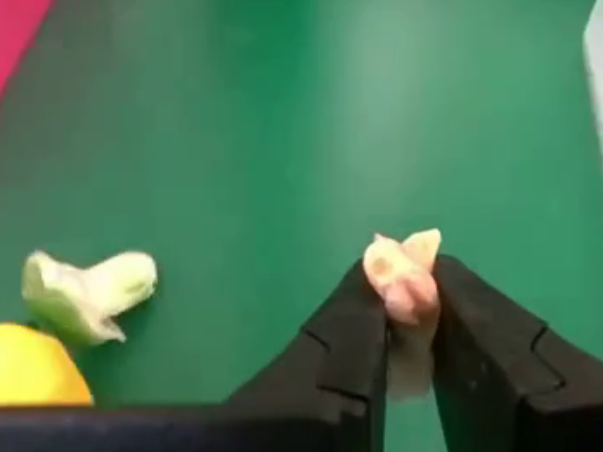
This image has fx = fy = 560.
What's the depth of the spot at pixel column 375, row 167 in this frame? A rough figure will do. Spell it out.
Twenty-one centimetres
how far between the spot at pixel column 460, row 4 and the spot at pixel column 489, row 127
A rough figure will do. Spell it out.
Seven centimetres
Depth-wise, which is further back, the spot at pixel column 489, row 127 or the spot at pixel column 536, row 293?
The spot at pixel column 489, row 127
distance from camera to the spot at pixel column 423, row 14? A rough figure will do. Spell it out.
Twenty-five centimetres
Tell me which of the spot at pixel column 418, row 40 and the spot at pixel column 37, row 227 is more distant from the lens.
The spot at pixel column 418, row 40
is the camera less than 10 centimetres away from the spot at pixel column 460, row 4
True or false?
False
